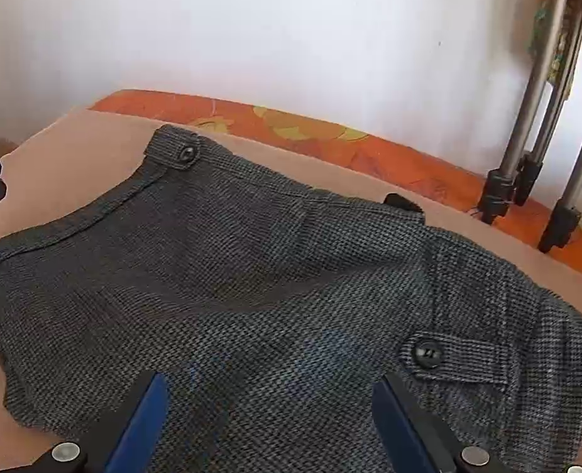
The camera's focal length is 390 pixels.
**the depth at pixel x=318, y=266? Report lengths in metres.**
Looks like 0.26 metres.

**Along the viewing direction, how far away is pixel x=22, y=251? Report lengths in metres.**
Around 0.26 metres.

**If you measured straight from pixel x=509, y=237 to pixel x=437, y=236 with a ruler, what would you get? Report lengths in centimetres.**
~11 centimetres

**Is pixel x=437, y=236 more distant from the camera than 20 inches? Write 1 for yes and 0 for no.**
0

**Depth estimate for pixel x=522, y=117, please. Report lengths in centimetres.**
Roughly 25 centimetres.

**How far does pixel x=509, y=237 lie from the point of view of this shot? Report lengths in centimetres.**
Maybe 30 centimetres.

